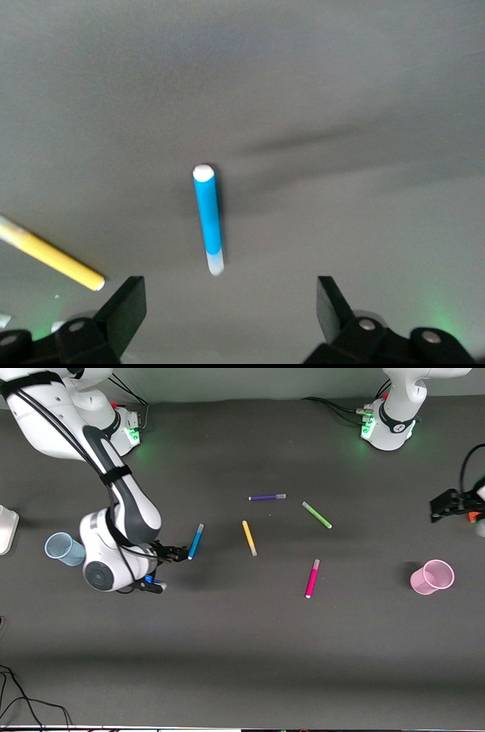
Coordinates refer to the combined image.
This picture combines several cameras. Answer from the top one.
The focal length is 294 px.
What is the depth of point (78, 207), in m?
0.25
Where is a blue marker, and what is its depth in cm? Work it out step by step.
Location: (209, 221)
Endpoints: (200, 222), (220, 218)
Size in pixels = sqrt((220 - 200)**2 + (222 - 218)**2) = 20 px
True size ~ 1.7 cm
Distance = focal length * true size / size in pixels = 294 * 1.7 / 20 = 25.0 cm
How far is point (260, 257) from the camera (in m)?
0.29
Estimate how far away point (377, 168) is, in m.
0.21
